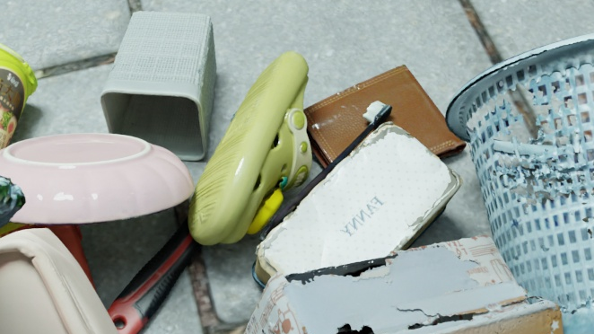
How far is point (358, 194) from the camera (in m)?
0.639
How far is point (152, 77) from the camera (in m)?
0.725
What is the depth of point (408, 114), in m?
0.735
